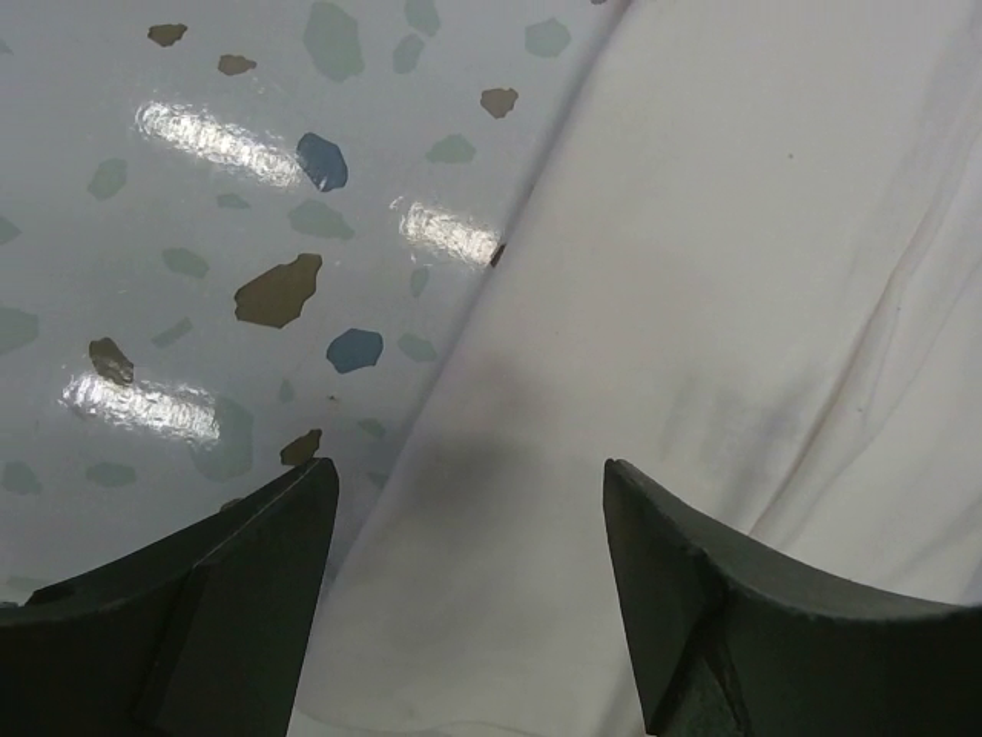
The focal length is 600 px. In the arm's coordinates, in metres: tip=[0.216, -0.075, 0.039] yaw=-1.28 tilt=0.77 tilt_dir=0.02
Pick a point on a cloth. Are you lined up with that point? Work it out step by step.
Cloth: at (731, 303)
Spot straight below the gripper: (446, 444)
Gap right in the picture ≈ 0.096 m
Gap up in the picture ≈ 0.043 m
Picture right, in the arm's axes = (cos(yaw), sin(yaw)) = (cos(-1.28), sin(-1.28)) = (0.287, -0.958)
Picture up, in the arm's axes = (-sin(yaw), cos(yaw)) = (0.958, 0.287)
Move = gap right × picture right + gap up × picture up = 0.096 × (0.287, -0.958) + 0.043 × (0.958, 0.287) = (0.069, -0.080) m
Goal = tip + move = (0.216, -0.075) + (0.069, -0.080) = (0.285, -0.155) m
Length of the move = √(0.069² + (-0.080)²) = 0.106 m
Lined up (within 0.02 m)? 0.106 ≥ 0.02, so no
